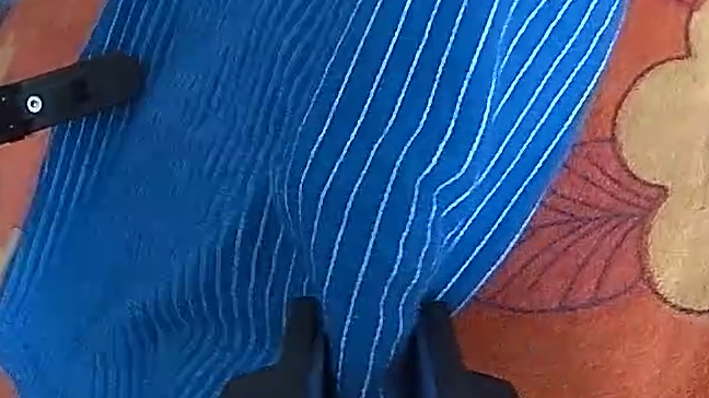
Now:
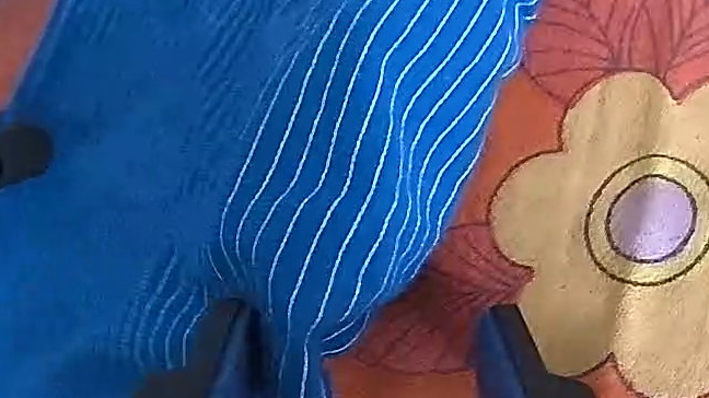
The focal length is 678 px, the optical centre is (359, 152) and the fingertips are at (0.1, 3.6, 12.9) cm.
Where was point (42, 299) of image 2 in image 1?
[115, 246]
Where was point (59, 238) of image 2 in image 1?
[135, 184]
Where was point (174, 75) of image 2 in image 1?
[255, 5]
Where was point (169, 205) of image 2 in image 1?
[253, 141]
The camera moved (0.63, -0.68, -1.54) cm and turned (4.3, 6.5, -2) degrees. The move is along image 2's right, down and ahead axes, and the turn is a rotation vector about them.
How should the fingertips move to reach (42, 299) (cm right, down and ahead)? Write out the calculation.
In image 1: (115, 246)
Lens distortion: too large to triangulate
Depth: about 19.9 cm
Right of the camera: about -10.3 cm
Down from the camera: about 4.8 cm
Offset = (right, down, depth) - fingertips = (-10.3, 4.8, 19.9) - (0.1, 3.6, 12.9) = (-10.4, 1.2, 7.0) cm
Between the fingers? no
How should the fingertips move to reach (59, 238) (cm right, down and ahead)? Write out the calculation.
In image 1: (135, 184)
Lens distortion: too large to triangulate
Depth: about 20.6 cm
Right of the camera: about -9.9 cm
Down from the camera: about 2.8 cm
Offset = (right, down, depth) - fingertips = (-9.9, 2.8, 20.6) - (0.1, 3.6, 12.9) = (-10.0, -0.8, 7.7) cm
Between the fingers? no
